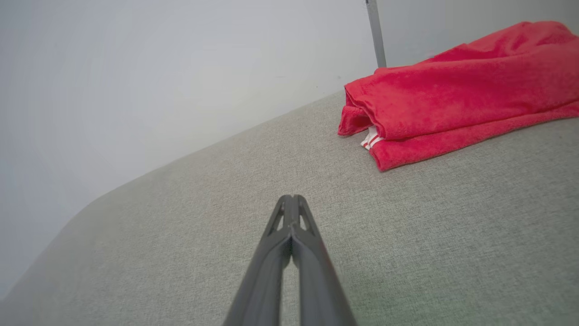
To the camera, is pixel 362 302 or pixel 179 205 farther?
pixel 179 205

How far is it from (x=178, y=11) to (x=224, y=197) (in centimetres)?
50.3

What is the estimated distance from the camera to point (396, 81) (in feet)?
0.793

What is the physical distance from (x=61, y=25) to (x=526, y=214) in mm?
884

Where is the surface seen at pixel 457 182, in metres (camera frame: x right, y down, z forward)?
(0.132, 0.014, 0.169)

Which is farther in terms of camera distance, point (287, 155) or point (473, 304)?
point (287, 155)

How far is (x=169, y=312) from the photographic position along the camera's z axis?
0.196m

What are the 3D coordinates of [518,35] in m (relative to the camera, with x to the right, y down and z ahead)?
(0.239, -0.133, 0.214)

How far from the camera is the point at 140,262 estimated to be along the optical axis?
0.258 metres

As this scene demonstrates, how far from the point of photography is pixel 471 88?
0.652ft

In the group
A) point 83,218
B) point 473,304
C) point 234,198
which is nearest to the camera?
point 473,304

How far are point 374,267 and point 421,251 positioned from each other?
0.109 feet

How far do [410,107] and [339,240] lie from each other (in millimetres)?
144

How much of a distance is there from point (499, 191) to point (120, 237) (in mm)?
435

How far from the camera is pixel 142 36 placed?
21.19 inches

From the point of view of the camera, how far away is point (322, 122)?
32.0 cm

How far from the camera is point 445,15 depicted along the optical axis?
54.1cm

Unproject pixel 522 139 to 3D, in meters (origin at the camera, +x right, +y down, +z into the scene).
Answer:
(0.191, -0.020, 0.172)

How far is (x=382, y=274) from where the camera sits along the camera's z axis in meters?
0.148

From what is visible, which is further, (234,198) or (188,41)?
(188,41)

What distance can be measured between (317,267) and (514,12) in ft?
2.690

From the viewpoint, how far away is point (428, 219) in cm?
16.0

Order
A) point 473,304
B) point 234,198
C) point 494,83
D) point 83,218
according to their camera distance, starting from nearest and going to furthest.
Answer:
point 473,304, point 494,83, point 234,198, point 83,218
